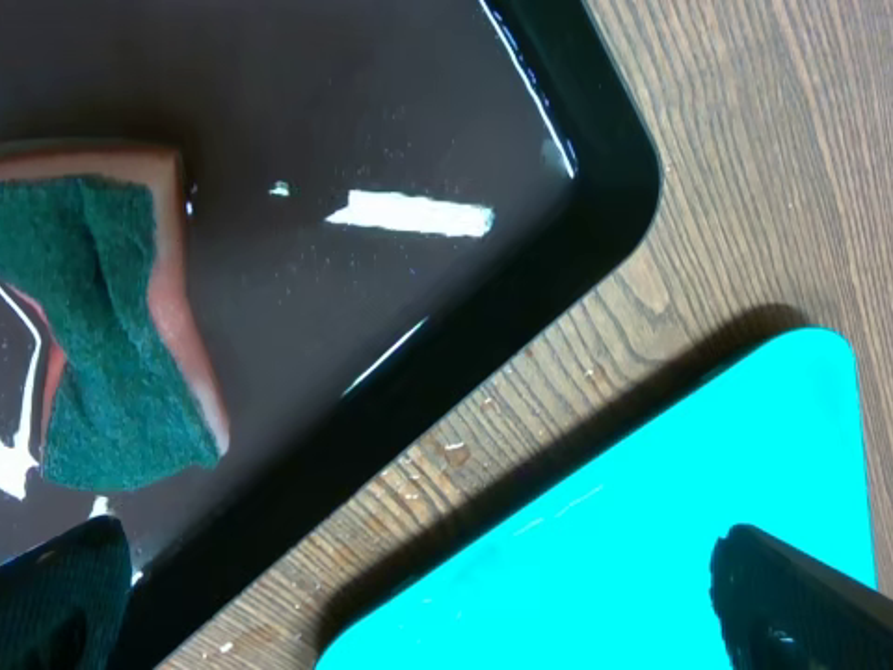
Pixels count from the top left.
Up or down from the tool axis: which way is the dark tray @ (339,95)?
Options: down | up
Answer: up
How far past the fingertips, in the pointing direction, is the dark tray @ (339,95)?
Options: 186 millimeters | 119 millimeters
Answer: 119 millimeters
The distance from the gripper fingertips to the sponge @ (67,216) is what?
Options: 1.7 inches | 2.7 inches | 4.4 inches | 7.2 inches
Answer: 4.4 inches
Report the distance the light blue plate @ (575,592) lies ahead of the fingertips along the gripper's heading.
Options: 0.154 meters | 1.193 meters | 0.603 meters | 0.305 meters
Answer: 0.154 meters
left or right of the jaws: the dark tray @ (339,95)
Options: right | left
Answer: left
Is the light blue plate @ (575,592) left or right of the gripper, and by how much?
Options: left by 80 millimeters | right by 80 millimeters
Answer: right by 80 millimeters
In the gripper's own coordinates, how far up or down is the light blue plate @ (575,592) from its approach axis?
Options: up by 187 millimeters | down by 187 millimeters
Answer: down by 187 millimeters
